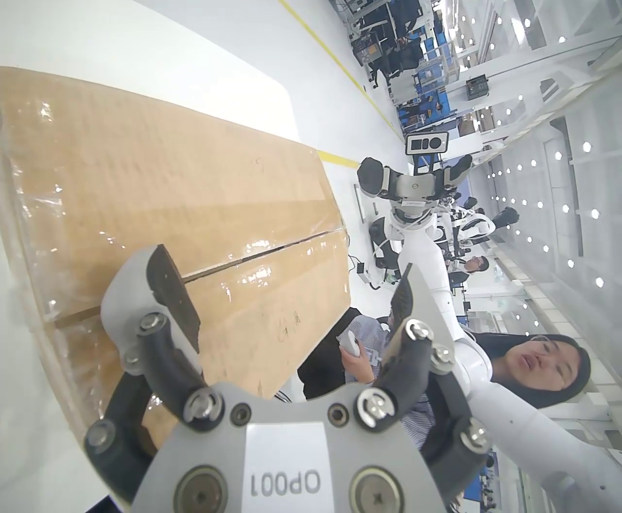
Between point (x=307, y=81) and the box seen at (x=170, y=185), the one that comes first in depth is the box seen at (x=170, y=185).
In camera coordinates, point (x=92, y=66) has a depth of 250 mm.
Between point (x=121, y=73) and point (x=550, y=306), the more distant from the lens is point (x=550, y=306).
Between point (x=199, y=395) and point (x=487, y=139), the one that lies farther from the camera is point (x=487, y=139).
